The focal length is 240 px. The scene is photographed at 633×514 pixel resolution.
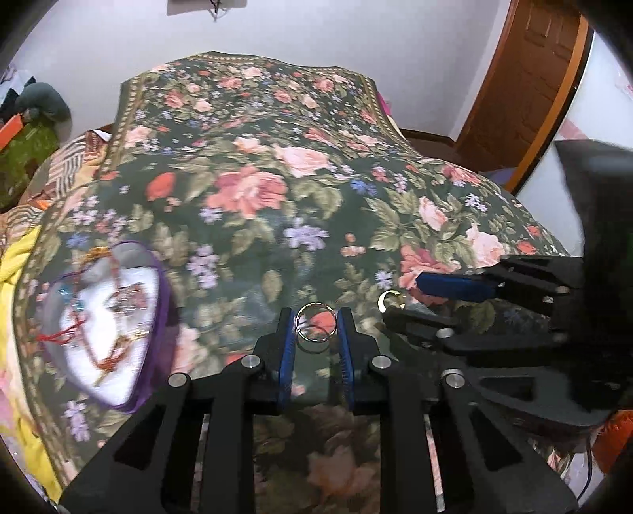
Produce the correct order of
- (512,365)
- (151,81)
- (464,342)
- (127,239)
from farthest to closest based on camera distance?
(151,81), (127,239), (464,342), (512,365)

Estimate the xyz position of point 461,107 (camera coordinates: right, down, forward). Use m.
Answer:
(1.304, -1.333, 1.612)

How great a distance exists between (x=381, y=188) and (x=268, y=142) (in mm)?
123

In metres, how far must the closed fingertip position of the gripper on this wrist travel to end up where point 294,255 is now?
0.048

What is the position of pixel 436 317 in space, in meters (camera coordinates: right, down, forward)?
(0.064, 0.034, 0.117)

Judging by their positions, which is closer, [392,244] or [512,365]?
[512,365]

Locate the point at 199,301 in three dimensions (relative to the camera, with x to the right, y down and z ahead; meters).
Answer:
(-0.075, 0.030, 0.141)

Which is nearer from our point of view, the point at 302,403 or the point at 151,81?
the point at 302,403

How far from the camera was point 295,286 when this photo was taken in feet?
0.516

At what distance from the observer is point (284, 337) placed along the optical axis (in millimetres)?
95

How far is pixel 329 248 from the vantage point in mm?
169

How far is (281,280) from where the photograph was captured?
156mm

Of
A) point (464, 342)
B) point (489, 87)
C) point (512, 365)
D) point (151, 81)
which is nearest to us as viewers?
point (512, 365)

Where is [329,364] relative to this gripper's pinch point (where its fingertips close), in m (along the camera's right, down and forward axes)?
(0.007, 0.030, 0.002)

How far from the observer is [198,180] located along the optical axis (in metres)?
0.170

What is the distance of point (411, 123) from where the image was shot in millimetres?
1691

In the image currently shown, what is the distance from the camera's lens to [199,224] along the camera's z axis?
0.156m

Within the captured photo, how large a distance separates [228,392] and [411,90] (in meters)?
1.990

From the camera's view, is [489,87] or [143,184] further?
[489,87]

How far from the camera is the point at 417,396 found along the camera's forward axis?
0.192 ft

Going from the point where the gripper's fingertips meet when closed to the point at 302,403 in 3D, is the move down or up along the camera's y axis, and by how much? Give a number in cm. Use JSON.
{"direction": "down", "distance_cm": 4.6}

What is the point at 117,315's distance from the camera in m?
0.096

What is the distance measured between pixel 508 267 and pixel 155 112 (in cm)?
57.7

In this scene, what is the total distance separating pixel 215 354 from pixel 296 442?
0.221 feet

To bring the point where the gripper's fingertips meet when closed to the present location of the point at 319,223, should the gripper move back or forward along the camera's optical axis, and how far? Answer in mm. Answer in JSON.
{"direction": "forward", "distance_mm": 40}

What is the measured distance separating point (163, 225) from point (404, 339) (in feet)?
0.630

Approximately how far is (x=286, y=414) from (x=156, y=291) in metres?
0.095
